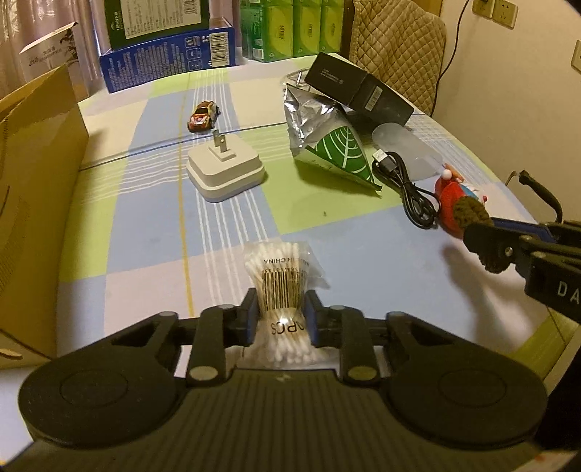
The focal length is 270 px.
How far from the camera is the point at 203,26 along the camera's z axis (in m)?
0.398

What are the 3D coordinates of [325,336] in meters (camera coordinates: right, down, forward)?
(0.016, 0.040, 0.095)

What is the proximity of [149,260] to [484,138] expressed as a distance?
37.89 inches

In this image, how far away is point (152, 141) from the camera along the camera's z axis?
303 mm

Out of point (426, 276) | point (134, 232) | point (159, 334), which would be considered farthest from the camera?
point (134, 232)

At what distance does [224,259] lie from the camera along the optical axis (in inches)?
7.81

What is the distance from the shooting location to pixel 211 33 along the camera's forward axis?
0.411m

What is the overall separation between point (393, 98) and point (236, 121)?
0.200m

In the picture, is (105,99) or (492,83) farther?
(492,83)

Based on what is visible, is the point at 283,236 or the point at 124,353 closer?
the point at 124,353

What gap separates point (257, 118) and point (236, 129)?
0.038m

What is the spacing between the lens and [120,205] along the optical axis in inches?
9.17

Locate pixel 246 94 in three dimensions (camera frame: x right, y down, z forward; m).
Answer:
(-0.059, -0.214, 0.389)

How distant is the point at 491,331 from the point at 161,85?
1.958 ft

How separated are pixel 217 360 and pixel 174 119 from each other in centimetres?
35.8

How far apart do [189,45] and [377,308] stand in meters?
0.541

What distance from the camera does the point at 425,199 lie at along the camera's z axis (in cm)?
22.1

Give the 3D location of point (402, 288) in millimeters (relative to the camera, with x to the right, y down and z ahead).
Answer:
(88, 44, 183)

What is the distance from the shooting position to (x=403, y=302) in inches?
6.92

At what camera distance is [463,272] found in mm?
190

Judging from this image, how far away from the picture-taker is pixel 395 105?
0.922 feet

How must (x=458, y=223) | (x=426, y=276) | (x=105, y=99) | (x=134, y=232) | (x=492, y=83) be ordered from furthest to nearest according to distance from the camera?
(x=492, y=83)
(x=105, y=99)
(x=134, y=232)
(x=426, y=276)
(x=458, y=223)
